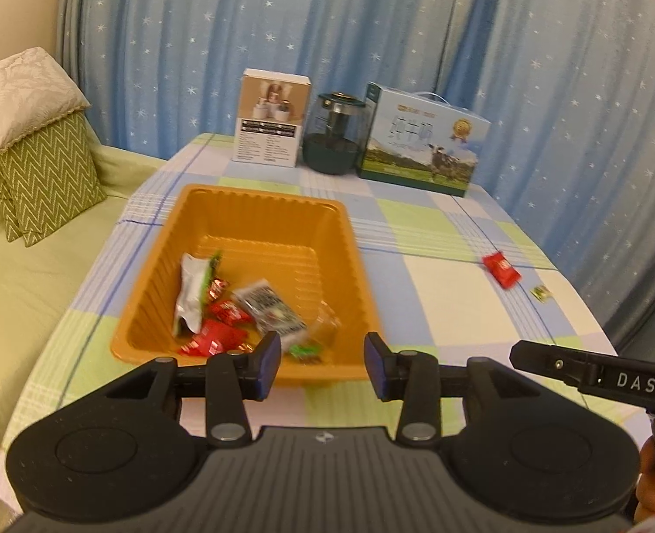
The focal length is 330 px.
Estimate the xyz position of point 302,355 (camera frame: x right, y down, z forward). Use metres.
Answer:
(-0.023, 0.082, 0.292)

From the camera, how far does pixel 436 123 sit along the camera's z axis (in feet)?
2.058

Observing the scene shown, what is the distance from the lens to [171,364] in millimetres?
89

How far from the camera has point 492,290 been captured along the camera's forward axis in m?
0.465

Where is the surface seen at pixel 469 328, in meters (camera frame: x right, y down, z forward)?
(0.184, 0.080, 0.388)

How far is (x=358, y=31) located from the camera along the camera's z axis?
2.438 ft

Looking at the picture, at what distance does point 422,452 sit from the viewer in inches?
2.14

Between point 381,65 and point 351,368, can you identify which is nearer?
point 351,368

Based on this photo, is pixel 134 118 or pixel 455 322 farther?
pixel 134 118

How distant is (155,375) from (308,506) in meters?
0.063

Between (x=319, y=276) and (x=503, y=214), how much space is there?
569mm

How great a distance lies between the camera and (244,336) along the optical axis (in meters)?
0.299

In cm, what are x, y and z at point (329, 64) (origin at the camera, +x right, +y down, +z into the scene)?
(0.5, -57.3, 80.4)

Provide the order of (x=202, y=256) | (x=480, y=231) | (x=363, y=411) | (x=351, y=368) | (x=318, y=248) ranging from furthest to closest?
(x=480, y=231)
(x=318, y=248)
(x=202, y=256)
(x=363, y=411)
(x=351, y=368)

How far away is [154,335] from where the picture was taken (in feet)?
0.821

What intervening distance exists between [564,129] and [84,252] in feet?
4.875

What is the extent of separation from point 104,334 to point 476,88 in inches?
37.65

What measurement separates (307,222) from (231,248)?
0.106 metres

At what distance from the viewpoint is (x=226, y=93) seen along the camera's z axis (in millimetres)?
913

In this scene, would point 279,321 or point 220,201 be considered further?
point 220,201

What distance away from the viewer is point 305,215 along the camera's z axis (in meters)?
0.429

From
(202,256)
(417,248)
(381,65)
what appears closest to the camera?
(202,256)
